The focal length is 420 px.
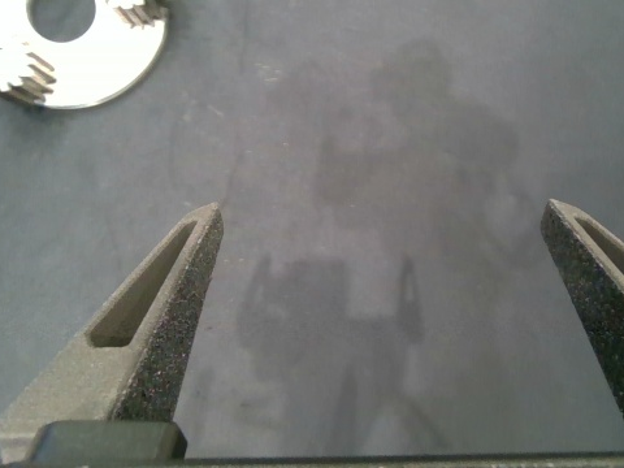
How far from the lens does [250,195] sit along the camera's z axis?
12.07 inches

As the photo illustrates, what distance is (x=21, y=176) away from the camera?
0.307 m

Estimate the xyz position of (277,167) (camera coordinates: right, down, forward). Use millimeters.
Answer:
(-24, -48, 308)

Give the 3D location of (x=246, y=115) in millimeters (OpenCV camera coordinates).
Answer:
(-47, -86, 310)

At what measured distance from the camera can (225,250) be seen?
0.305 m

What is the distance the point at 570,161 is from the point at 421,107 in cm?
12.3

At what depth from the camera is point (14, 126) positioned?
30.8 centimetres

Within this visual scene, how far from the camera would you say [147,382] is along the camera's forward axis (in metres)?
0.079

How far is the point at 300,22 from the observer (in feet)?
1.029

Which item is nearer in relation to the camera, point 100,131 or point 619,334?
point 619,334

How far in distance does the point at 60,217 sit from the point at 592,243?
31.9 centimetres

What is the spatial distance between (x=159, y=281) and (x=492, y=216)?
269mm

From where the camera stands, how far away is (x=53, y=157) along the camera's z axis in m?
0.307

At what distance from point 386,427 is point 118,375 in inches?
10.45

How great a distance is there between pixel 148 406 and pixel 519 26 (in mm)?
358

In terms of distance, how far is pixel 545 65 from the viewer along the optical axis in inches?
12.28

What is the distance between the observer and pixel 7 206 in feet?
1.002

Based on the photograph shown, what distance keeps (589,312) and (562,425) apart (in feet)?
0.867

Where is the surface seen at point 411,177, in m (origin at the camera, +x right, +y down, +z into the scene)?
(0.074, -0.042, 0.307)

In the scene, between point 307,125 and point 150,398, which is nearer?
point 150,398
